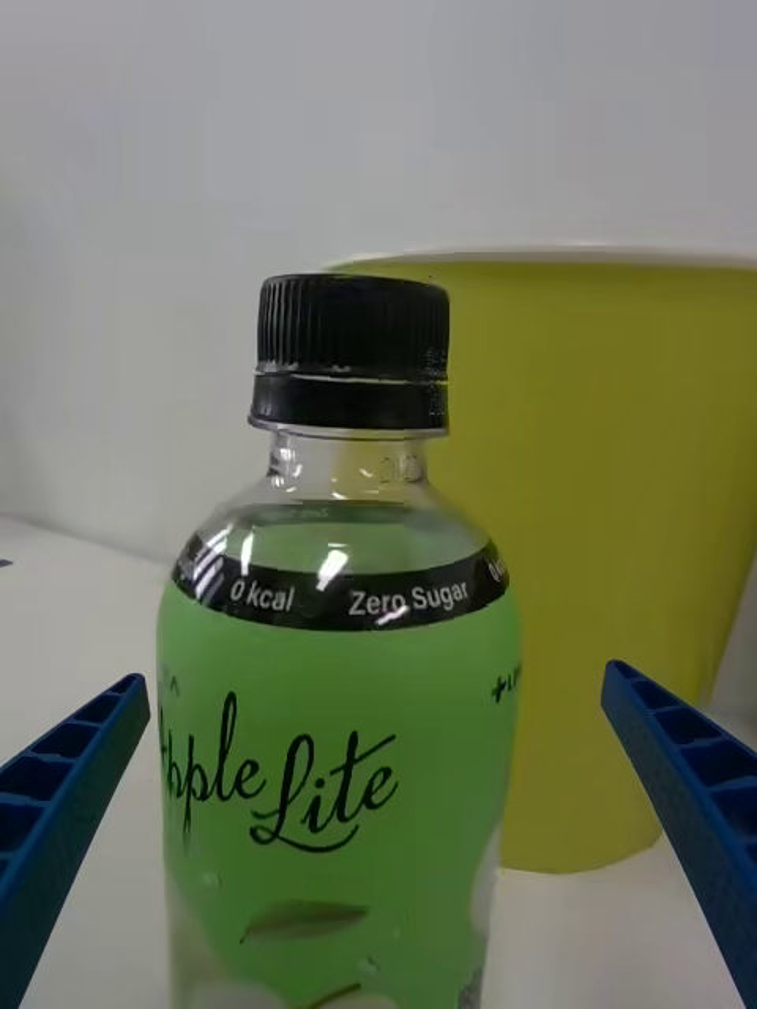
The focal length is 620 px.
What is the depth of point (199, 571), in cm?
9.0
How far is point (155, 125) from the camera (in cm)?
47.1
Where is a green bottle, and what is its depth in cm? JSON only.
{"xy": [339, 741], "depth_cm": 8.1}
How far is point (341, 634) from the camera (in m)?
0.080
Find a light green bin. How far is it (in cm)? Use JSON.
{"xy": [631, 521], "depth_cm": 19.3}
